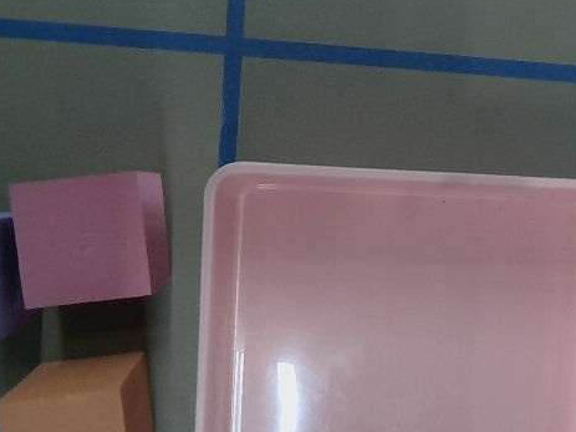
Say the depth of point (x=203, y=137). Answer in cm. 33.1
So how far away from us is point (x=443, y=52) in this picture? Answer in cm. 33.4
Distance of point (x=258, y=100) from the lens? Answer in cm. 33.1
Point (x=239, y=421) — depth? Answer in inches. 13.5
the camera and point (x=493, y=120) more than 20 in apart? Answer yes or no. No
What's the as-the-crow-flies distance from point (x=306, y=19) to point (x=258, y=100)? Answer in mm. 54
